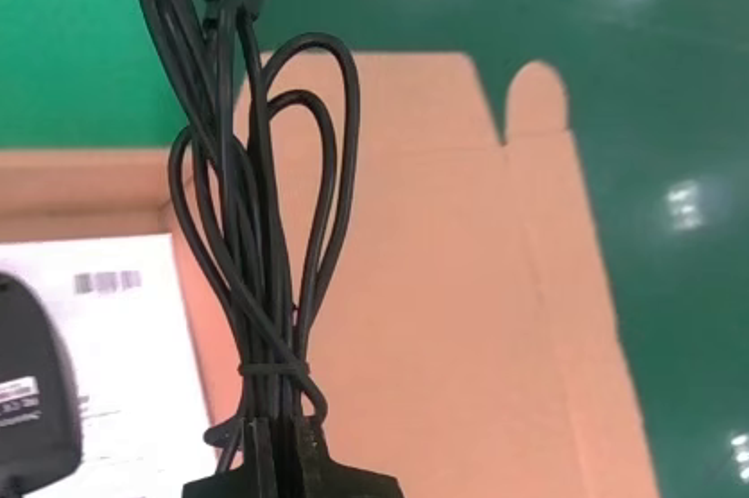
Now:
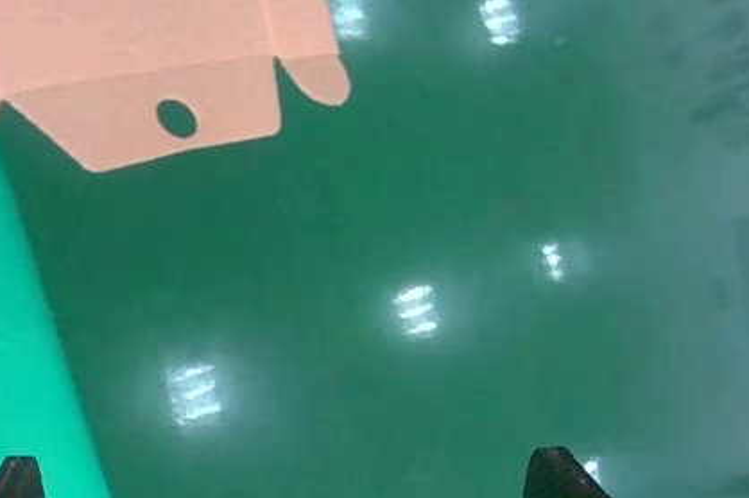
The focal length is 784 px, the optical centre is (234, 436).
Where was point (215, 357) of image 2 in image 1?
out of view
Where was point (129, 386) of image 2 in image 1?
out of view
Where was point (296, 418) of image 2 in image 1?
out of view
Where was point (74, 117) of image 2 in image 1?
out of view
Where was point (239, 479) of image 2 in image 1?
out of view
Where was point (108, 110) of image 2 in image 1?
out of view
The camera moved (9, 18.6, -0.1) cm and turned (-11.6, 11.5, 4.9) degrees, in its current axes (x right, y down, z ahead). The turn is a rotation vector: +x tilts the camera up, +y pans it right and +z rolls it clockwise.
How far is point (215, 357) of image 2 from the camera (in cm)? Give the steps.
In image 1: out of view, so can't triangulate
Estimated depth ≈ 48.5 cm
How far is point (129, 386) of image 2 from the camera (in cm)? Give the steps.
In image 1: out of view, so can't triangulate
Estimated depth ≈ 45.3 cm
